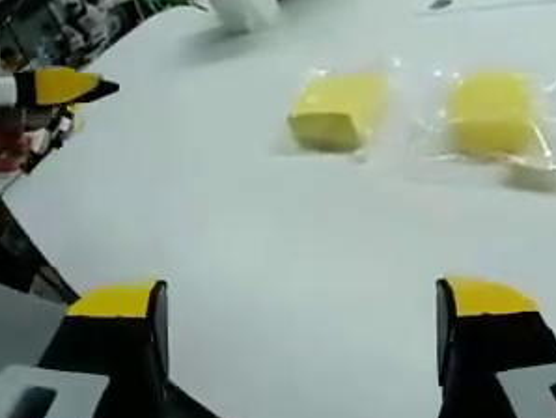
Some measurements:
### Which one's nearer, the point at <202, 34> or the point at <480, 312>?
the point at <480, 312>

### Estimate the distance that separates the point at <452, 254> and the point at <12, 32>.
6244 mm

### what is distance between the point at <422, 256> and the point at <202, 34>
938 mm

